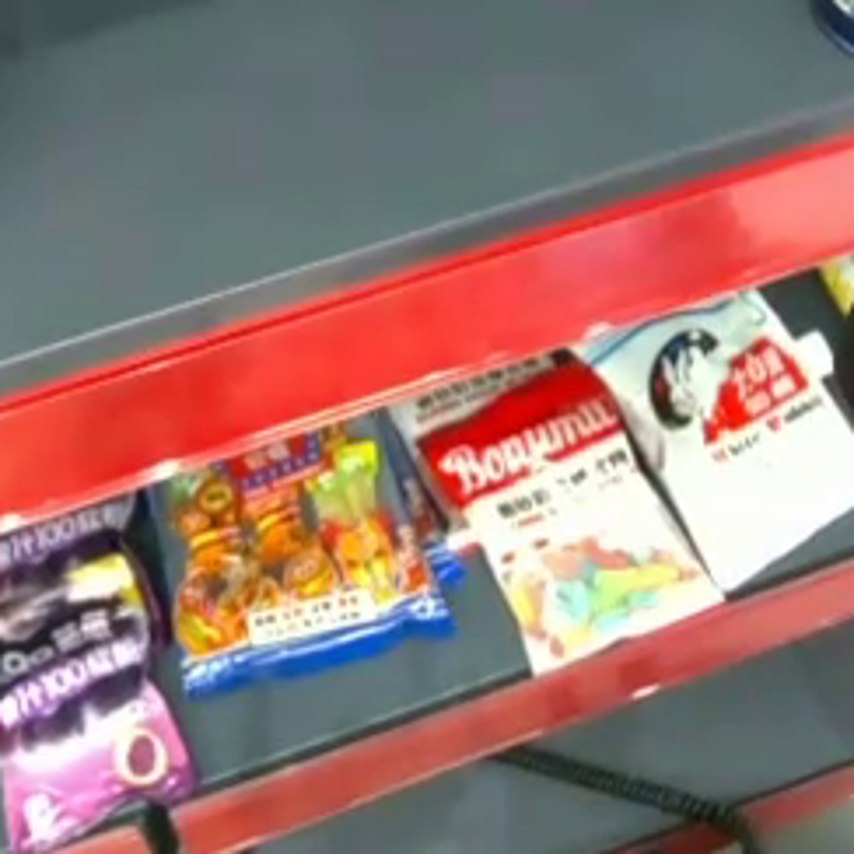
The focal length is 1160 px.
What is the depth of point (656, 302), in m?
0.356
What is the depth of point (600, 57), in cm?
38.1
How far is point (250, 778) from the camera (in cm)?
66.6
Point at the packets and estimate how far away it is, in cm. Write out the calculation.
Position in the image: (547, 488)
Opposite edges: (500, 394), (629, 634)
Span in the image = sqrt((629 - 500)^2 + (634 - 394)^2) = 272 px
True span: about 16.7 cm
Depth = focal length * true span / span in the image = 1160 * 16.7 / 272 = 71.2 cm
